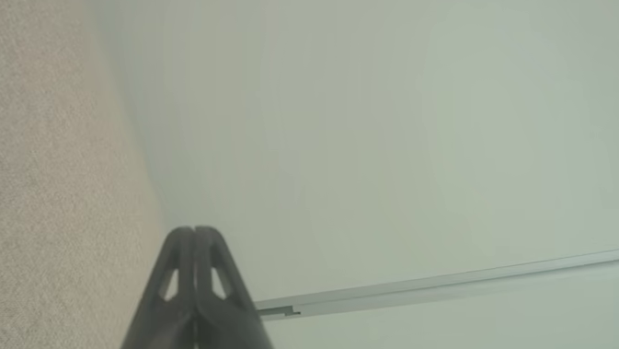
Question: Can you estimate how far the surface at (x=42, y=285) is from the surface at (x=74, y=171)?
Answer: 81 millimeters

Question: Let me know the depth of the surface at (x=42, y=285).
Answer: 214 millimeters

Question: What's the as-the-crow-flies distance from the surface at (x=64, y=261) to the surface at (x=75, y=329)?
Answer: 40 millimeters

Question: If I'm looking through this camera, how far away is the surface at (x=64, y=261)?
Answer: 237 millimeters

